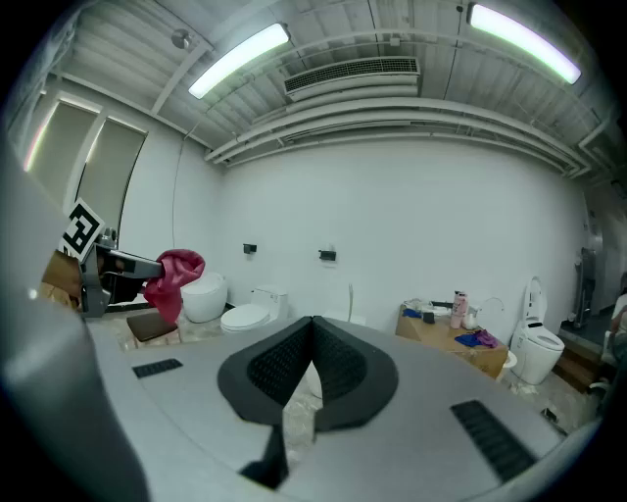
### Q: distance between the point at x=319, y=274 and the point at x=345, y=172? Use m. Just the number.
1.14

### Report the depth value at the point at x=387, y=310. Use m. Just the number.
1.29

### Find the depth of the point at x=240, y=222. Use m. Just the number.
2.02

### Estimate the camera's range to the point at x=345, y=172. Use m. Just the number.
1.49

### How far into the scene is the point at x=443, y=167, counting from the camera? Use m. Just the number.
1.11

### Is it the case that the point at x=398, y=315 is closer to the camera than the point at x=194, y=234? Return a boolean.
True

